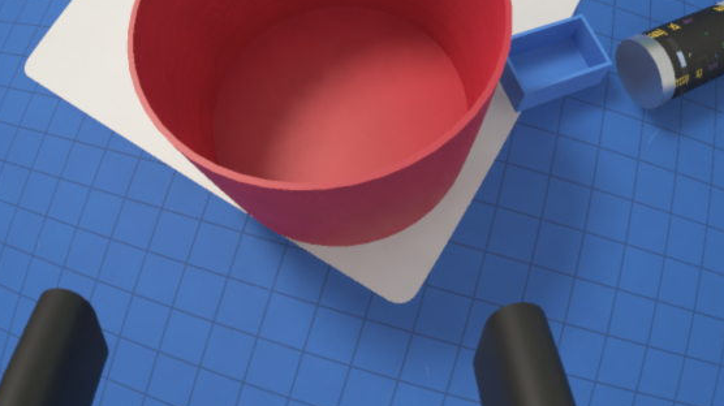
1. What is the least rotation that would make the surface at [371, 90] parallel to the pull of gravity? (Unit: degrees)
90 deg.
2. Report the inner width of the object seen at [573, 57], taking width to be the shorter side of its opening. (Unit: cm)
4.5 centimeters.
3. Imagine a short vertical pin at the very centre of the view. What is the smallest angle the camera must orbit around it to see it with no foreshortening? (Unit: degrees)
75 deg.
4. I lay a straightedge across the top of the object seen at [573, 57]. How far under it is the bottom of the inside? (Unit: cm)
3.3 centimeters.
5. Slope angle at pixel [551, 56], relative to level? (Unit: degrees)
0 deg.
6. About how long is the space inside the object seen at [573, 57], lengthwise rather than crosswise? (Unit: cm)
8.0 centimeters.
